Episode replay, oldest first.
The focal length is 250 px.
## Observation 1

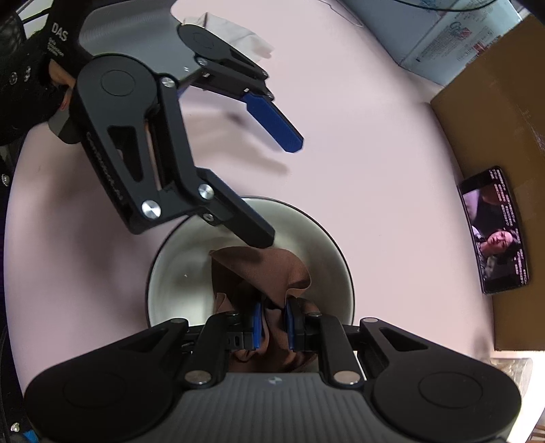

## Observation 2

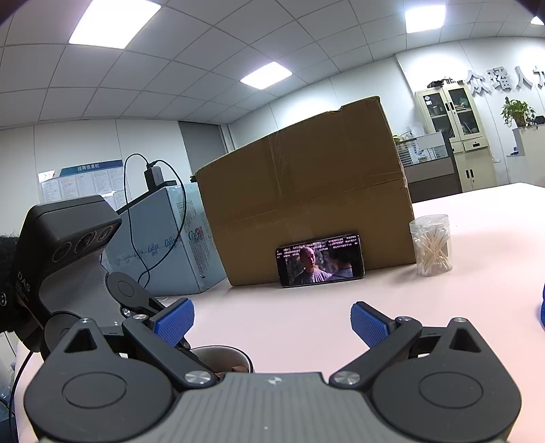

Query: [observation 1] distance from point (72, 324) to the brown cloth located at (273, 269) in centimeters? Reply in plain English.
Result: The direct distance between point (72, 324) and the brown cloth located at (273, 269) works out to 15.1 cm.
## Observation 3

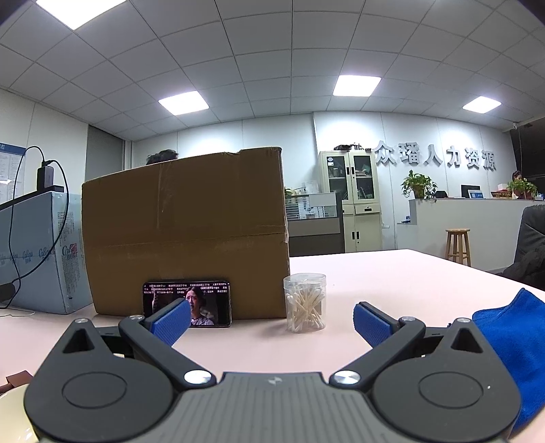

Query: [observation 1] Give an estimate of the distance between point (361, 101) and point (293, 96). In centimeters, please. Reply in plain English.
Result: Between point (361, 101) and point (293, 96), the distance is 9.4 cm.
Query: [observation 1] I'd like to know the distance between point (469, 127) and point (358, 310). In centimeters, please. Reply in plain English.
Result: The 3D distance between point (469, 127) and point (358, 310) comes to 31.3 cm.
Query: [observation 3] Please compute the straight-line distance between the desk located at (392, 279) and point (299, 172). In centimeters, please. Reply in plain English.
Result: Taking depth into account, the desk located at (392, 279) and point (299, 172) are 354.3 cm apart.
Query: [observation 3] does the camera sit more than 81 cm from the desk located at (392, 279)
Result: No.
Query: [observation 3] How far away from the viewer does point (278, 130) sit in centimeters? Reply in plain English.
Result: Point (278, 130) lies at roughly 388.3 cm from the camera.
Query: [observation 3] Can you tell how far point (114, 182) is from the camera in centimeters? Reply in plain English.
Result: Measured from the camera, point (114, 182) is 40.4 cm away.
